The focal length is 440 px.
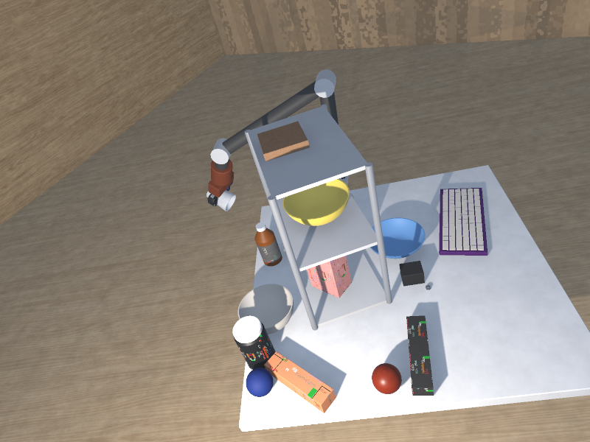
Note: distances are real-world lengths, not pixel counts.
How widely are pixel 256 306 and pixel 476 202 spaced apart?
2.494 feet

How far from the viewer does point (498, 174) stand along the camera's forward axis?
2.495 m

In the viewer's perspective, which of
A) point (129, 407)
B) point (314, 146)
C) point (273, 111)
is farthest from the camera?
point (129, 407)

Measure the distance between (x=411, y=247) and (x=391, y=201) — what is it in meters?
0.241

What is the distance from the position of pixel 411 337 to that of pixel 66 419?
5.382 feet

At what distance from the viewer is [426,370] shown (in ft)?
3.278

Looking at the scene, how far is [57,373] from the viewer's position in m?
2.133

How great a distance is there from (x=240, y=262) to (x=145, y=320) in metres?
0.565

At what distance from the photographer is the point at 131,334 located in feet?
7.263

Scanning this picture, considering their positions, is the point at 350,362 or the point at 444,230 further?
the point at 444,230

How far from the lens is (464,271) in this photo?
4.022ft

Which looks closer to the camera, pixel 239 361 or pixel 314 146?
pixel 314 146

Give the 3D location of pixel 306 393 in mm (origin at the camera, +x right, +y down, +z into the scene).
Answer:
(26, 397, 1016)

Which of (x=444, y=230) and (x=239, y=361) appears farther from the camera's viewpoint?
(x=239, y=361)

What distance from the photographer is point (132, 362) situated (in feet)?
6.828

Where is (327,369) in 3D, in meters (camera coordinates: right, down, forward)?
(0.079, 0.368, 1.095)

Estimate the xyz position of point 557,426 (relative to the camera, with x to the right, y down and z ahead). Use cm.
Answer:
(86.6, 68.1, 146.3)

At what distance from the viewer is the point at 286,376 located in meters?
1.062

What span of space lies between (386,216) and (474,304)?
43.8 cm

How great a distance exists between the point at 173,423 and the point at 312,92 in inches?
55.38

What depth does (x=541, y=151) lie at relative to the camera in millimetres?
2560

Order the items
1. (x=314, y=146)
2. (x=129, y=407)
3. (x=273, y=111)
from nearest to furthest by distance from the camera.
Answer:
(x=314, y=146) < (x=273, y=111) < (x=129, y=407)

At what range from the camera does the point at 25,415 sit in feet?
6.537
